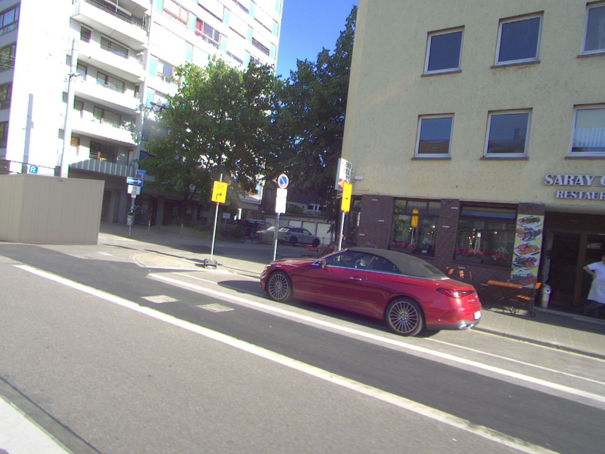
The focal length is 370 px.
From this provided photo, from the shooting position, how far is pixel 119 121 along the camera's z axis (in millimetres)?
33693

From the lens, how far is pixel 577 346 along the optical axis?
281 inches

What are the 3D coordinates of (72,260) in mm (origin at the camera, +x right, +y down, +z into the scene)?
(-6249, 894, 10347)

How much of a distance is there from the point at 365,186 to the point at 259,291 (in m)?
6.10

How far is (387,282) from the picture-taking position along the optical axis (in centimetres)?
680

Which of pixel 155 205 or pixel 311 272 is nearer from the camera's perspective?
pixel 311 272

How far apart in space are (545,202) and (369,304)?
6813 mm

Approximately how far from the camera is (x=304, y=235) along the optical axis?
31572 millimetres

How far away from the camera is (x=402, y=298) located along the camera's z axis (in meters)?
6.61

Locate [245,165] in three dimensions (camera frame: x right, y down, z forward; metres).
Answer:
(-4.56, -4.72, 30.01)

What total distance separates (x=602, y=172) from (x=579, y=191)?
0.67 m

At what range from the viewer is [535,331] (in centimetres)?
809

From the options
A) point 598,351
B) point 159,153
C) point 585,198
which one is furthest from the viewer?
point 159,153

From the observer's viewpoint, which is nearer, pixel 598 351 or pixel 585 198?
pixel 598 351

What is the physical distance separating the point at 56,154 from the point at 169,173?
8.63 m

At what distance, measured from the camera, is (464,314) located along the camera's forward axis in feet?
20.2

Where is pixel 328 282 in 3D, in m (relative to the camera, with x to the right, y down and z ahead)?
(0.52, 1.08, 7.45)

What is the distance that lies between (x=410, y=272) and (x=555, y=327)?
4.72 m

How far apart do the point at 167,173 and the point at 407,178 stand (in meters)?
22.2

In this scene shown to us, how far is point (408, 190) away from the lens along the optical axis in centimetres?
1254

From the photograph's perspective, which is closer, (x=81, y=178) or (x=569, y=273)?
(x=569, y=273)

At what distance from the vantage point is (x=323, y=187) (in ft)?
75.1

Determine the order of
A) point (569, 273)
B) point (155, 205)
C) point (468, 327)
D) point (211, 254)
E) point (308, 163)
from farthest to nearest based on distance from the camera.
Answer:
point (155, 205)
point (308, 163)
point (211, 254)
point (569, 273)
point (468, 327)
